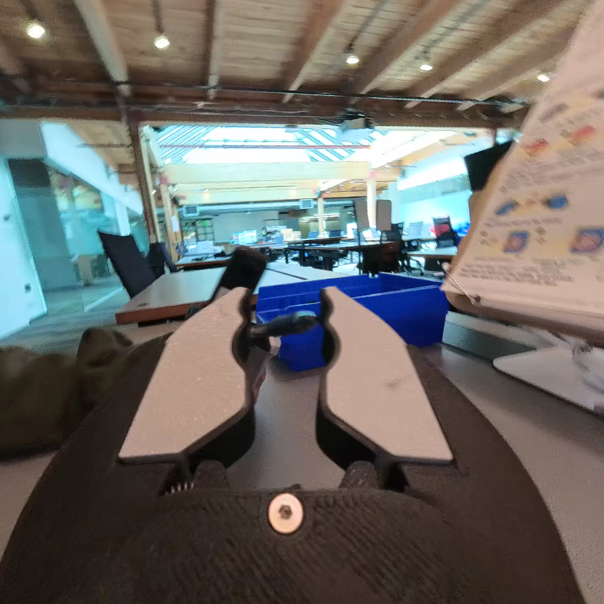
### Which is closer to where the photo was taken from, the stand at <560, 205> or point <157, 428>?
It looks like point <157, 428> is nearer.

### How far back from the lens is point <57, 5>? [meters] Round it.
Its depth is about 2.98 meters.

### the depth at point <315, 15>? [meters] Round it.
Point <315, 15> sits about 3.58 meters away.

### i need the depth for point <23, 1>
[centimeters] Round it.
Point <23, 1> sits about 287 centimeters away.

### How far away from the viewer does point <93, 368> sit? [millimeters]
Estimated at 295 millimeters.

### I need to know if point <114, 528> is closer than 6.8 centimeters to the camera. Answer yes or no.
yes

